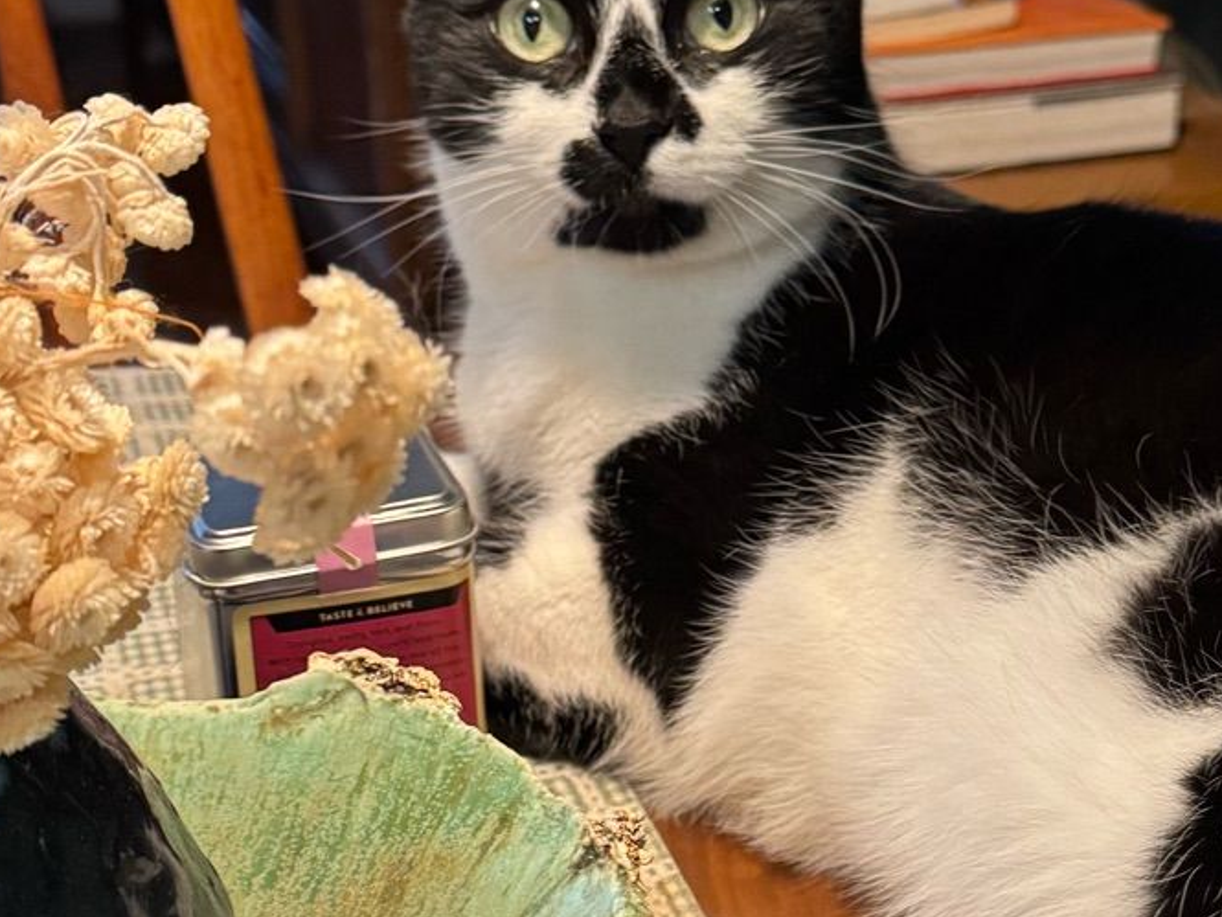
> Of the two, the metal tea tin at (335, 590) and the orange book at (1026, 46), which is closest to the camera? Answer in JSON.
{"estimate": "metal tea tin"}
